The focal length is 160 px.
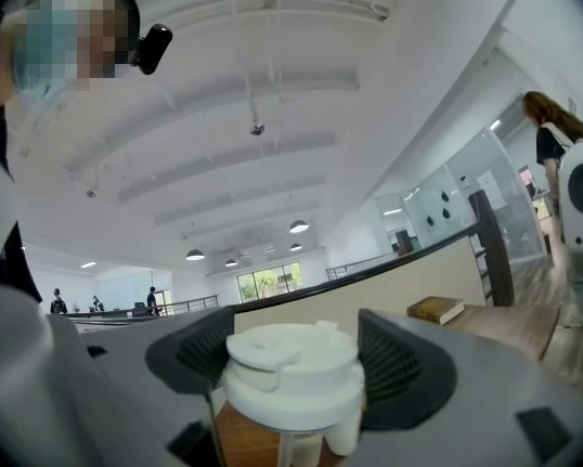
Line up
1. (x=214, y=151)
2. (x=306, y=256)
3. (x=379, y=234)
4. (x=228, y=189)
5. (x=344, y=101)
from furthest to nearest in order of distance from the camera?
1. (x=306, y=256)
2. (x=228, y=189)
3. (x=379, y=234)
4. (x=214, y=151)
5. (x=344, y=101)

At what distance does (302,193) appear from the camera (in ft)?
15.24

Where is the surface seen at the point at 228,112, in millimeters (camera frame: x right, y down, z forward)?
(-1007, -1891, 2101)

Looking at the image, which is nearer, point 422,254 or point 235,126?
point 422,254

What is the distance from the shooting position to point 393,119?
1580mm

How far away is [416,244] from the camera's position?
3395 mm

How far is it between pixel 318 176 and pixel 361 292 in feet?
13.04

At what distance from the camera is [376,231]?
3312 millimetres

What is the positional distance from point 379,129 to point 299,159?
6.419 feet

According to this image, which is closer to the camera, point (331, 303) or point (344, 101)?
point (331, 303)

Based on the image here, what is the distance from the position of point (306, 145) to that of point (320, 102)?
994mm

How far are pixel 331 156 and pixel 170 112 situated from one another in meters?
3.30

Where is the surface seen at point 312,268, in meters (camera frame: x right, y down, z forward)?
(0.761, 1.261, 5.798)

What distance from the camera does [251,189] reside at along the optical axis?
160.32 inches

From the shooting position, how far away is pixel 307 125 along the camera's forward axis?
2729mm

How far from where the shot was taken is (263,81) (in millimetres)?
1771

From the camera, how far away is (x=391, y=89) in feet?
4.55

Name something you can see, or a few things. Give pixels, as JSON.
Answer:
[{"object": "lid", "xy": [294, 378]}]
